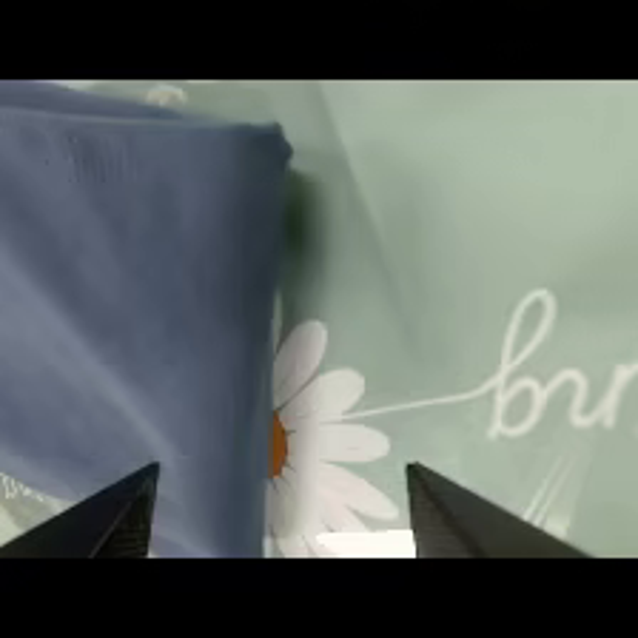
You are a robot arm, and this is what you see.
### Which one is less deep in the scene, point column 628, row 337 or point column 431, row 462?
point column 628, row 337

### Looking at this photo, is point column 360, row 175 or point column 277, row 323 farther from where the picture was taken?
point column 277, row 323

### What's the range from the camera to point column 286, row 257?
~22.1 centimetres

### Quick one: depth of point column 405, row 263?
~19.5 centimetres

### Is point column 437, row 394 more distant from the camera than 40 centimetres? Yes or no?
no

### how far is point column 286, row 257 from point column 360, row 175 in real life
~4.1 centimetres

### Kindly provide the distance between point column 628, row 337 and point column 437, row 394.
~5.8 centimetres

